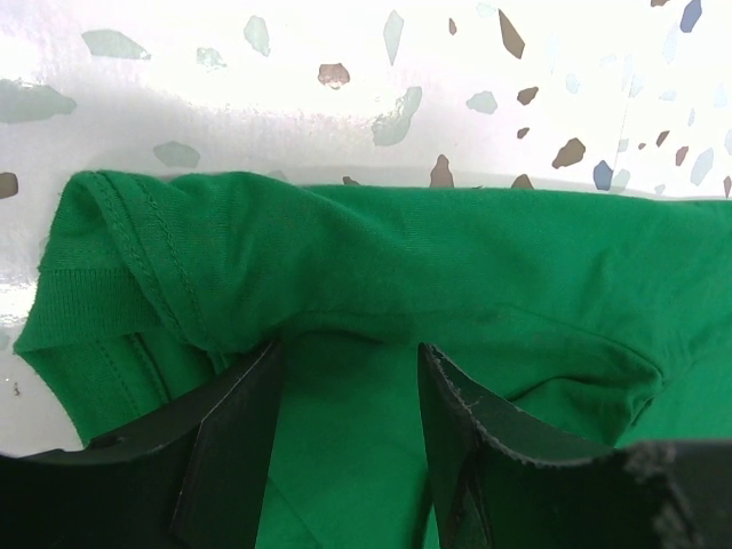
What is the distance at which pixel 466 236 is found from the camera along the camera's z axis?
16.0 cm

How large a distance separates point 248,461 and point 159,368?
0.144 feet

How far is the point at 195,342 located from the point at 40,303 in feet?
0.124

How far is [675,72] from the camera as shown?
0.204m

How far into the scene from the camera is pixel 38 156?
108 mm

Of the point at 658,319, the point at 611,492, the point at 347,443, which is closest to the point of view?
the point at 611,492

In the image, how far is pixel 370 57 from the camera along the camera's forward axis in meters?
0.138

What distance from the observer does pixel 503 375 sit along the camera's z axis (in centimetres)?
19.5

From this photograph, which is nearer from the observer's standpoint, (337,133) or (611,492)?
(611,492)

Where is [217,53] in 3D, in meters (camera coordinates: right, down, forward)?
(-0.042, -0.061, 0.119)

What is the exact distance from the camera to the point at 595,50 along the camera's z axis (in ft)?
0.586

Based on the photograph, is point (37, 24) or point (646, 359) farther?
point (646, 359)

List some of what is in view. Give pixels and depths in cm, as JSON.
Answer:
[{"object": "green cloth", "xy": [378, 262], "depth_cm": 14.3}]

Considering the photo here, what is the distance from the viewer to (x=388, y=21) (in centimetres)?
13.7

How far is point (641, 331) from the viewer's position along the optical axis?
0.219 metres

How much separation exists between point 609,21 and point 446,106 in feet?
0.277

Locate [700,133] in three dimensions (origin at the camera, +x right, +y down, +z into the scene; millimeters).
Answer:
(168, -75, 227)

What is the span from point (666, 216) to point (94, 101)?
0.764ft
